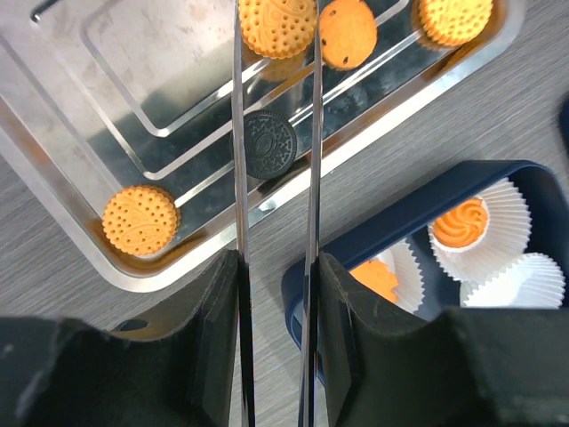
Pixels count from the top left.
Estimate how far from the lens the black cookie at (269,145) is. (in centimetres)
23.2 cm

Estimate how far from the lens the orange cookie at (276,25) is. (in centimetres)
22.2 cm

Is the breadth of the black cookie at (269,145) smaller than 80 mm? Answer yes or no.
yes

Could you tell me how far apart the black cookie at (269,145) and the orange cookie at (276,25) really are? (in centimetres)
7.6 cm

